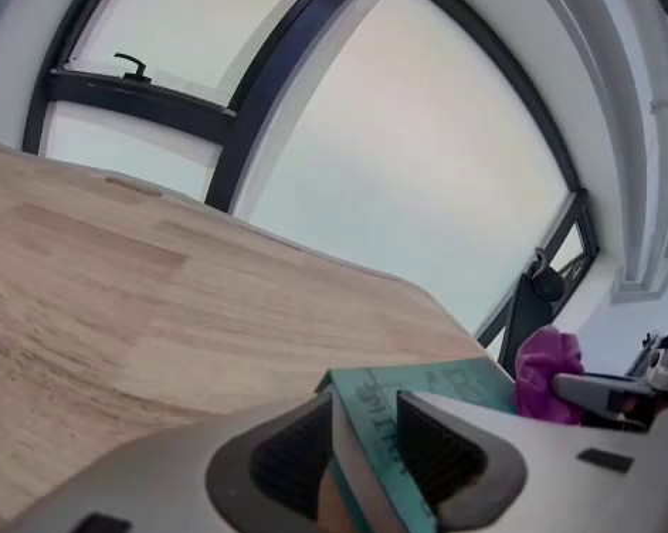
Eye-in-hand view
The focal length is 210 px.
The range from the camera to pixel <202, 267> is 212 millimeters.
The distance between the camera and pixel <438, 305> comes out to 492 millimeters.
In this image, the depth of the book at <437, 386> is roughly 135 millimeters.
Going straight from pixel <562, 325> to the book at <437, 386> covers 2145 millimeters.
The camera sees pixel <170, 292> at a depth of 161 millimeters.
For pixel <311, 373> versus pixel <346, 142>, closer to the camera is pixel <311, 373>.
